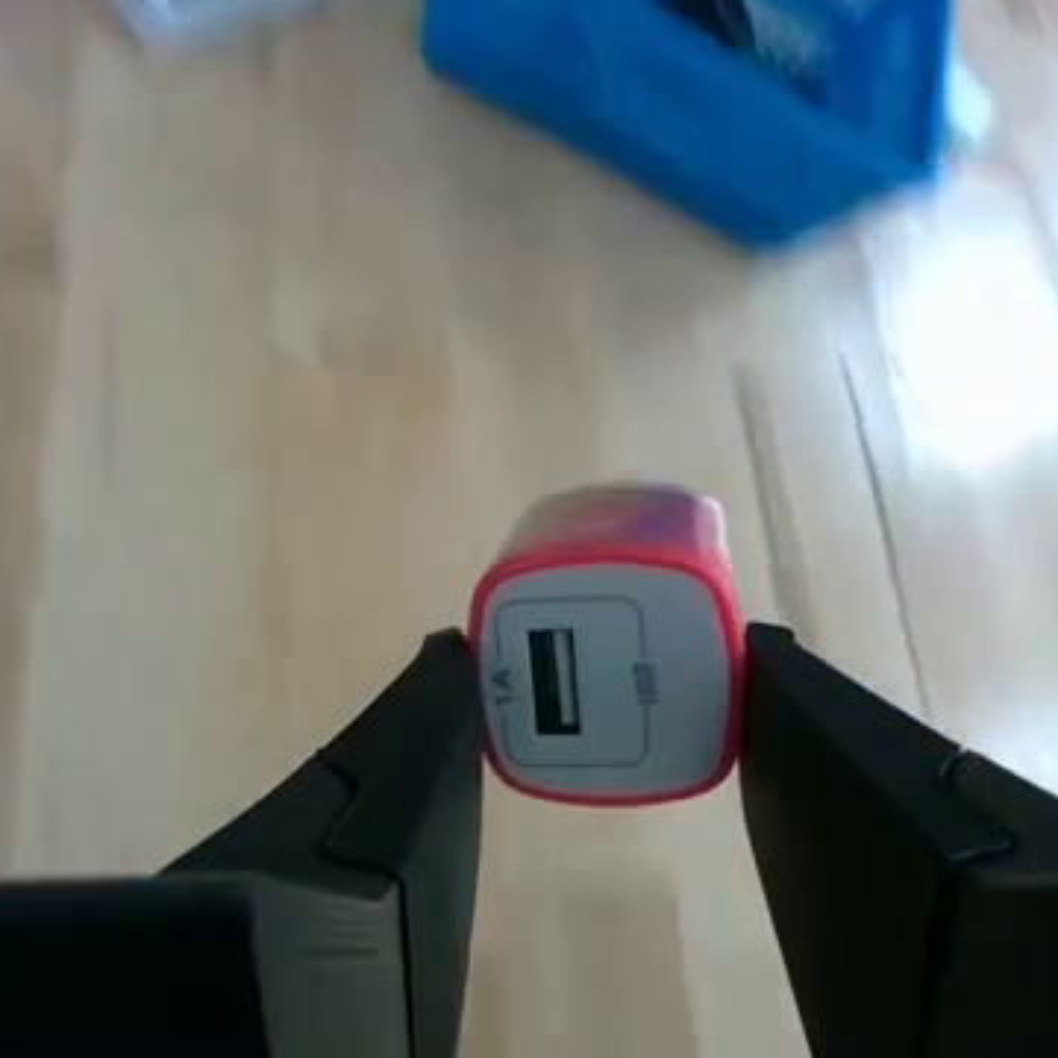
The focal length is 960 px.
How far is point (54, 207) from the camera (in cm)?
21.4
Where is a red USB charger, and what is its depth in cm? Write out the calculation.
Location: (606, 603)
Opposite edges: (474, 645), (742, 645)
Span in the image = 742 - 474 = 268 px
Real span ≈ 2.8 cm
Depth = focal length · real span / span in the image = 960 · 2.8 / 268 = 10.0 cm
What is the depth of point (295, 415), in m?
0.22
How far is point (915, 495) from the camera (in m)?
0.30
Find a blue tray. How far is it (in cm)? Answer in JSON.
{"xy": [768, 160], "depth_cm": 26.6}
